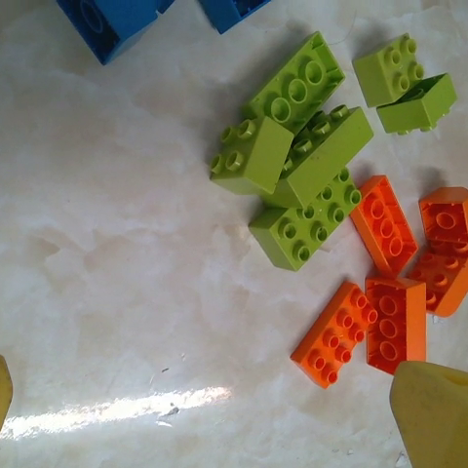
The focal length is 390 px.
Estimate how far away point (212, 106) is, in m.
0.198
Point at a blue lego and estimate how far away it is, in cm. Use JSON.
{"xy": [110, 24], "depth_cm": 14.1}
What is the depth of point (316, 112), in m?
0.221
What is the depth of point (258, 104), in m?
0.197
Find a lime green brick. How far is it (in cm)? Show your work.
Pixel: (294, 95)
Edge pixels: (279, 71), (318, 108)
Size in pixels = √((318 - 279)² + (108 - 71)²) = 54 px
Real size ≈ 3.0 cm
Depth = focal length × real size / size in pixels = 390 × 3.0 / 54 = 21.7 cm
